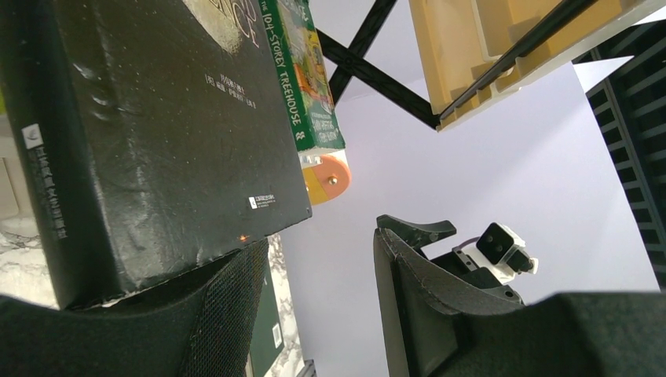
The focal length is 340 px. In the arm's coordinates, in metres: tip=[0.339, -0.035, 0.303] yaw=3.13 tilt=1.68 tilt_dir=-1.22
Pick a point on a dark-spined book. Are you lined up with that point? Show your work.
Dark-spined book: pixel (146, 111)
Spot straight below the gripper: (288, 242)
Error right in the picture ≈ -0.075 m
Error up in the picture ≈ -0.038 m, after correcting for the viewing angle (in raw pixels, the point is above the landing spot)
Picture right, in the arm's axes = (cos(yaw), sin(yaw)) = (cos(3.13), sin(3.13)) = (-1.000, 0.012)
Picture up, in the arm's axes = (-sin(yaw), cos(yaw)) = (-0.012, -1.000)
Move = error right × picture right + error up × picture up = -0.075 × (-1.000, 0.012) + (-0.038) × (-0.012, -1.000) = (0.075, 0.037) m
New position = tip + move = (0.339, -0.035) + (0.075, 0.037) = (0.414, 0.002) m
Length of the move = √(0.075² + 0.037²) = 0.084 m
Lined up (within 0.02 m)? 0.084 ≥ 0.02, so no
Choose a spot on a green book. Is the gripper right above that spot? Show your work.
Green book: pixel (315, 123)
Spot straight below the gripper: (288, 242)
Error right in the picture ≈ 0.003 m
Error up in the picture ≈ 0.182 m
Picture right, in the arm's axes = (cos(yaw), sin(yaw)) = (cos(3.13), sin(3.13)) = (-1.000, 0.012)
Picture up, in the arm's axes = (-sin(yaw), cos(yaw)) = (-0.012, -1.000)
Move = error right × picture right + error up × picture up = 0.003 × (-1.000, 0.012) + 0.182 × (-0.012, -1.000) = (-0.005, -0.182) m
New position = tip + move = (0.339, -0.035) + (-0.005, -0.182) = (0.334, -0.217) m
Length of the move = √((-0.005)² + (-0.182)²) = 0.182 m
Lined up (within 0.02 m)? 0.182 ≥ 0.02, so no
